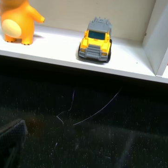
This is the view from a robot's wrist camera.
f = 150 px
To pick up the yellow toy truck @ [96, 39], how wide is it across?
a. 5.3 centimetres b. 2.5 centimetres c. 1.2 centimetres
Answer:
a. 5.3 centimetres
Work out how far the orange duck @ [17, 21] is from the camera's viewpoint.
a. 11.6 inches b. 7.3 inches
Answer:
a. 11.6 inches
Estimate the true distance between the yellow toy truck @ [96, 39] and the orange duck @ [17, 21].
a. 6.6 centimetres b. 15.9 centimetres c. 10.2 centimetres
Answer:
b. 15.9 centimetres
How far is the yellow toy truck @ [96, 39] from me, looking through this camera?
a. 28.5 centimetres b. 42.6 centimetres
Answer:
a. 28.5 centimetres
